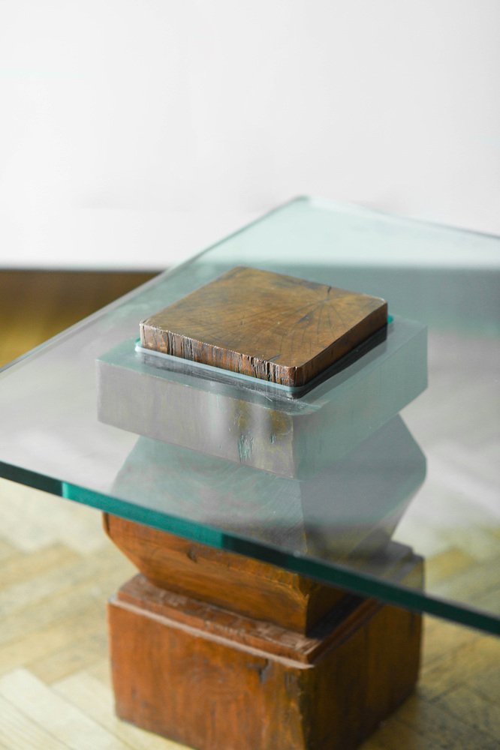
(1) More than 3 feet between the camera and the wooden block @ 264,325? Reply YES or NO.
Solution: YES
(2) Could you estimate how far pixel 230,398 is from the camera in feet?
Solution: 4.1 feet
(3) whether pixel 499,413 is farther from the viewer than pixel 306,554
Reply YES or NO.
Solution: YES
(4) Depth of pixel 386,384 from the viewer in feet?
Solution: 4.3 feet
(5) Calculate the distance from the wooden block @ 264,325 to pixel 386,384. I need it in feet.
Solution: 0.3 feet
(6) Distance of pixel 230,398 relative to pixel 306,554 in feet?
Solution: 0.6 feet
